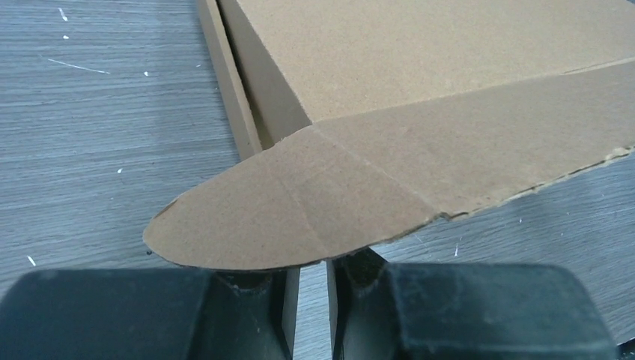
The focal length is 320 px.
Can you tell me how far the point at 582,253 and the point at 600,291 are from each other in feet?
0.120

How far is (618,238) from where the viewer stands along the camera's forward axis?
32.5 centimetres

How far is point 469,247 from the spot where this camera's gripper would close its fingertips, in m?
0.185

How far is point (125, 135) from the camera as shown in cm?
21.8

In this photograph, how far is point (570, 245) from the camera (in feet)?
1.002

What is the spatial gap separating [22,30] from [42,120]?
6.5 centimetres

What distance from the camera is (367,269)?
0.266 ft

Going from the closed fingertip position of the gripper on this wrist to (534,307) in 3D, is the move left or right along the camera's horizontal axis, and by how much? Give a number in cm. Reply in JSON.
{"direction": "right", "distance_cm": 2.4}

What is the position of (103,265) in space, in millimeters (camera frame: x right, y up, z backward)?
(-132, -51, -198)

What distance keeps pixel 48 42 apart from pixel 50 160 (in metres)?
0.084

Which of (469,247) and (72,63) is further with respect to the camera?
(469,247)

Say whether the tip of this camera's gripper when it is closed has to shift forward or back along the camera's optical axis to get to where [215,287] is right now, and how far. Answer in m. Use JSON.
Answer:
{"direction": "back", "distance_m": 0.114}

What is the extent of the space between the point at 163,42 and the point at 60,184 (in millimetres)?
121

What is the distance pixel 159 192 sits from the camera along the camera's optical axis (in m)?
0.216

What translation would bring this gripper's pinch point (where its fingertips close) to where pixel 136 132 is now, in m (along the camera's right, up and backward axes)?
(-0.121, 0.052, -0.071)

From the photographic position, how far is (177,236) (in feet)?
0.228

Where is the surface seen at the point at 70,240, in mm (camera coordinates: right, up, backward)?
(-151, -36, -196)

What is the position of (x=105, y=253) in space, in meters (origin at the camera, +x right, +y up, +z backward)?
(-0.132, -0.045, -0.199)

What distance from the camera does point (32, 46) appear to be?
214 mm

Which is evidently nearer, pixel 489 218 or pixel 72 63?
pixel 72 63

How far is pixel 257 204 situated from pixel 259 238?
0.010 metres

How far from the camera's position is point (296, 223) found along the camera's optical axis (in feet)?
0.209

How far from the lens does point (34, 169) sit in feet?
0.651

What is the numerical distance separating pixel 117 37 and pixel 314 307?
0.238 m

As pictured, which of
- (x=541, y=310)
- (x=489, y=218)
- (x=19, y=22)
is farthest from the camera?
(x=489, y=218)

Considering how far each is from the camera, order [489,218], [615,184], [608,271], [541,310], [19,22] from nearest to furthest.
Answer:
[541,310] < [19,22] < [489,218] < [608,271] < [615,184]
